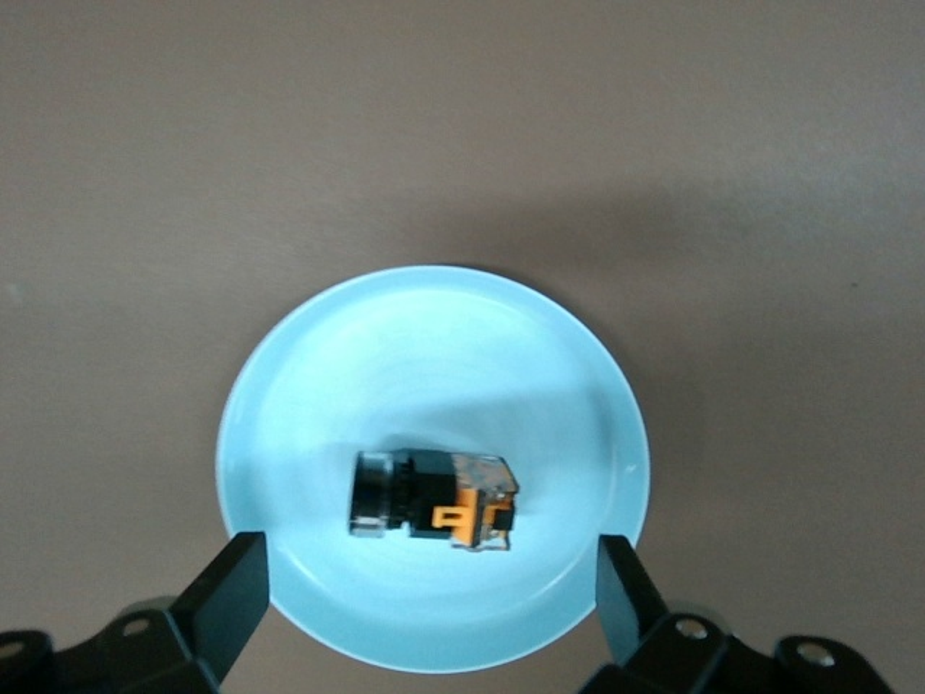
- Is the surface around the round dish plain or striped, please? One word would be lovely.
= Plain
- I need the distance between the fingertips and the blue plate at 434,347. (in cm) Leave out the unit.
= 10.2
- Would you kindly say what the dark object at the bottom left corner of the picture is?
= A gripper finger
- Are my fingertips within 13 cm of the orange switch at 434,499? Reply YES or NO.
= YES
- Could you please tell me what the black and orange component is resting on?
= A light blue plate
